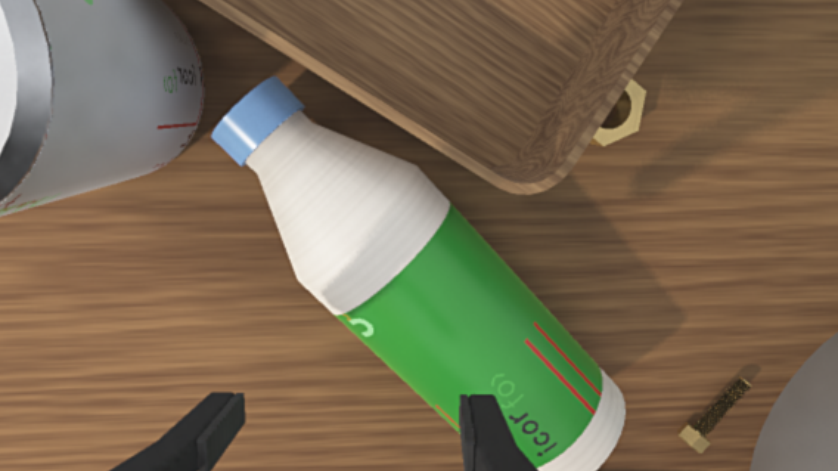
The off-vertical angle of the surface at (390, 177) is 35 deg.
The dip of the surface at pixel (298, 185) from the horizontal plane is 26 deg.
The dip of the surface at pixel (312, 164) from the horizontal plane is 31 deg.
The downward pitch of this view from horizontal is 76 deg.
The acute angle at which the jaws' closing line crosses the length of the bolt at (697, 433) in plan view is 53 deg.
